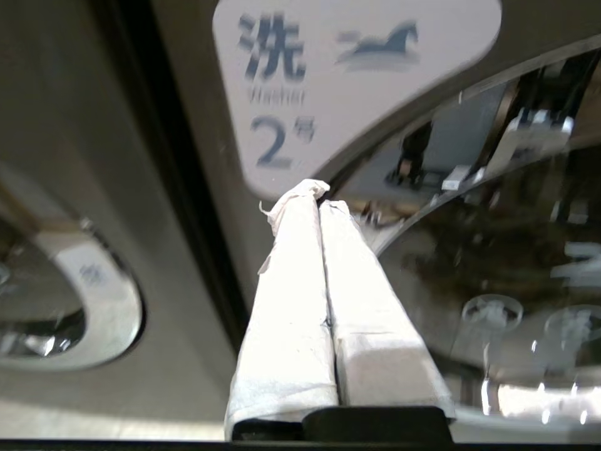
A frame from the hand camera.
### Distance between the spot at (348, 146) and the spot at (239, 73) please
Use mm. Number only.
89

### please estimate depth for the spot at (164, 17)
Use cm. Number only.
23.2

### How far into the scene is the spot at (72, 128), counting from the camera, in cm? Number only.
29.8

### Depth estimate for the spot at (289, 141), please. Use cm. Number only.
28.7

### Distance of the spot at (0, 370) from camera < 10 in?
no

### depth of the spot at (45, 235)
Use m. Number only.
0.391

